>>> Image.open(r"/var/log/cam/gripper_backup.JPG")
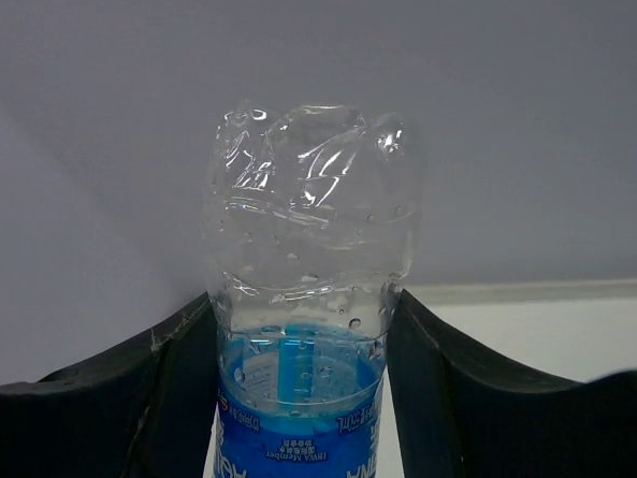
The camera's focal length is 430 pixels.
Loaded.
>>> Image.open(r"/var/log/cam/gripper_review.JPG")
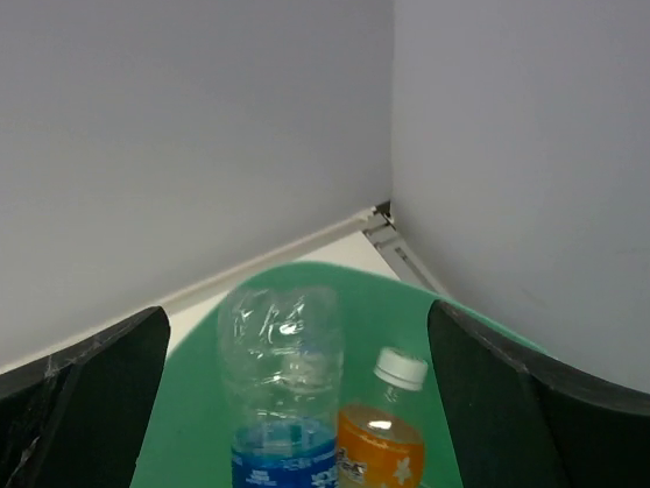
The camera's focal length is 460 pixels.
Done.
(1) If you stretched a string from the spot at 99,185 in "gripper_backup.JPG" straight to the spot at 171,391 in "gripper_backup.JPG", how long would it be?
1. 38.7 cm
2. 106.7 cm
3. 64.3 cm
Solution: 3. 64.3 cm
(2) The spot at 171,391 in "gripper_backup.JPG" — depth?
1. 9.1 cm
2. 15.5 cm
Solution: 1. 9.1 cm
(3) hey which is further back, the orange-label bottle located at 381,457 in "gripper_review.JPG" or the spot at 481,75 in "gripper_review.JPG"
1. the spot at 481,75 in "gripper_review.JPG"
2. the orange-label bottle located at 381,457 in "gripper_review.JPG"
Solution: 1. the spot at 481,75 in "gripper_review.JPG"
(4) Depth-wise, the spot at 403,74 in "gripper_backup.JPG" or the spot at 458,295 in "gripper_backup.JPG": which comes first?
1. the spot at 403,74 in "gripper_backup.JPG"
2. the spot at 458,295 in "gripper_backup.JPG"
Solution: 1. the spot at 403,74 in "gripper_backup.JPG"
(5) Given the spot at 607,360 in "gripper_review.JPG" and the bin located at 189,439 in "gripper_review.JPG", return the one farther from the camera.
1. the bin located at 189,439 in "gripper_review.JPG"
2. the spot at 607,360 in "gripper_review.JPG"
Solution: 2. the spot at 607,360 in "gripper_review.JPG"
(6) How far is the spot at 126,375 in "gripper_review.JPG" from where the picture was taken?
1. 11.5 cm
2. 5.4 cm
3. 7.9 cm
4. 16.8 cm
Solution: 1. 11.5 cm
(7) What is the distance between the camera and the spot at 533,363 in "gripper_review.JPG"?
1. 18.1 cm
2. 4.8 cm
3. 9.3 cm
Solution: 3. 9.3 cm
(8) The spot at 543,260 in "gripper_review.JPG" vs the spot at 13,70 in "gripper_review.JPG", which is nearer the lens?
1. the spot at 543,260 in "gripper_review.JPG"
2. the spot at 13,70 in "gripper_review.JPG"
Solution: 2. the spot at 13,70 in "gripper_review.JPG"
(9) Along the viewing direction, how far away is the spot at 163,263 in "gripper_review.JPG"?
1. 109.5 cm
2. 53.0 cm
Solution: 2. 53.0 cm
